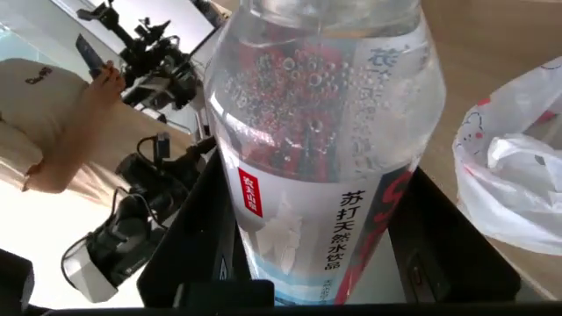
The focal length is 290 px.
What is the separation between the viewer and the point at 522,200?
0.379 metres

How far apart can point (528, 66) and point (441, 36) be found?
0.252 meters

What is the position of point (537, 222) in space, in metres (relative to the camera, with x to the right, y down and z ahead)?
(0.325, 0.082, 0.360)

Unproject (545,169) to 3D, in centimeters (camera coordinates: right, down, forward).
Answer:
(31.3, 1.4, 33.8)

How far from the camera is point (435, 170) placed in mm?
577

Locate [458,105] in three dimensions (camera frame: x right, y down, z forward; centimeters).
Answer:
(39.1, -11.4, 62.7)

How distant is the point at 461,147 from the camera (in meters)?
0.454

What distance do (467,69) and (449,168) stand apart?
269 millimetres

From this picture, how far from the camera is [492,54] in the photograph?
646 millimetres

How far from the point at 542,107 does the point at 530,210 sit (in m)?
0.170

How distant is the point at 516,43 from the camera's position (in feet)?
2.074

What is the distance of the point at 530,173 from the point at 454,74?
16.08 inches

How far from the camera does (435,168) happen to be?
0.579 meters

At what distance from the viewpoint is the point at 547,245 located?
35.1cm

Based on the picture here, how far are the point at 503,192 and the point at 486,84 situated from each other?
335mm

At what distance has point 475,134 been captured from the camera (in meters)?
0.459

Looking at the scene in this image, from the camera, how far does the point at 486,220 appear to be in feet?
1.312
